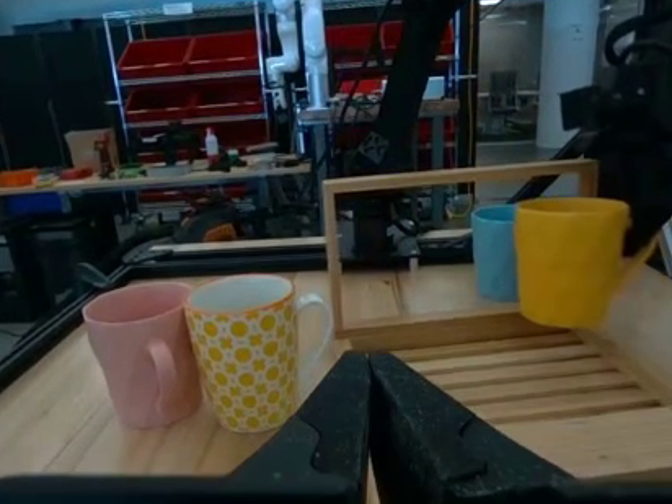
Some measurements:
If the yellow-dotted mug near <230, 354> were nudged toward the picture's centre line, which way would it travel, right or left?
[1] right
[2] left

[1] right

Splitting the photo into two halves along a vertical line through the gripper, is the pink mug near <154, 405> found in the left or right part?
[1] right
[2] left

[2] left

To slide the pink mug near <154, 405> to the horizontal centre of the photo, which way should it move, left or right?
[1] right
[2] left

[1] right

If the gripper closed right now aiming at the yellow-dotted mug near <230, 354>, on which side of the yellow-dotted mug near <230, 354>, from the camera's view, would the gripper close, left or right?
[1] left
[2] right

[2] right

